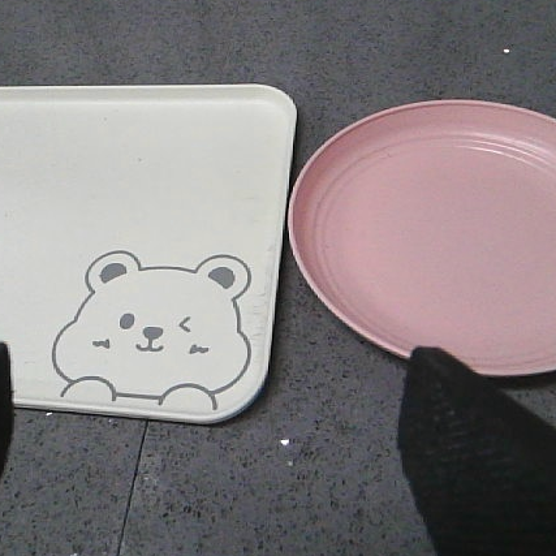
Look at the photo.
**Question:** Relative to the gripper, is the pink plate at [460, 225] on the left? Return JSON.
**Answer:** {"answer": false}

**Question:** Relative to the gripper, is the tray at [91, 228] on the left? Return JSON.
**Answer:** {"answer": true}

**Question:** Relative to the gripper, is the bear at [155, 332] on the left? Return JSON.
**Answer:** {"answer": true}

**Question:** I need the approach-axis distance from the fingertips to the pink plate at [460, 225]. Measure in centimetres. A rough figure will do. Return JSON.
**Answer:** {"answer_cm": 26}

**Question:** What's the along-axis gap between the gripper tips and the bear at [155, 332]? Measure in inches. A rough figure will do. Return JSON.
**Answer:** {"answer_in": 9}

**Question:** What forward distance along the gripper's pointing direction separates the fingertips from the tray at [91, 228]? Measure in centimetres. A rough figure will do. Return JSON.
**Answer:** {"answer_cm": 30}

